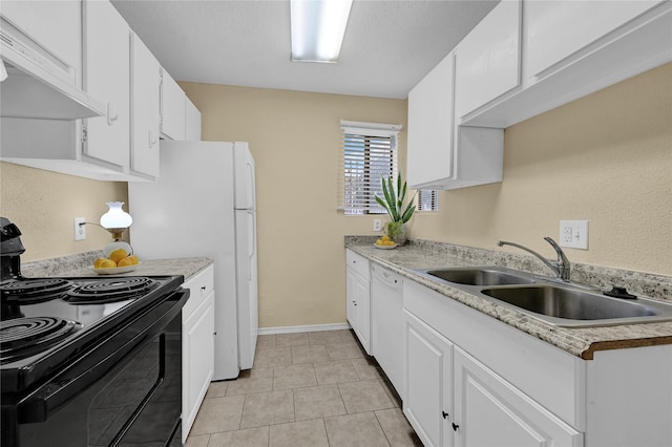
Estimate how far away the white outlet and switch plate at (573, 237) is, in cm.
131.4
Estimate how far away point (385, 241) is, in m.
2.72
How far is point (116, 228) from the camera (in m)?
1.83
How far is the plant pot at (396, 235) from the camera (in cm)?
291.8
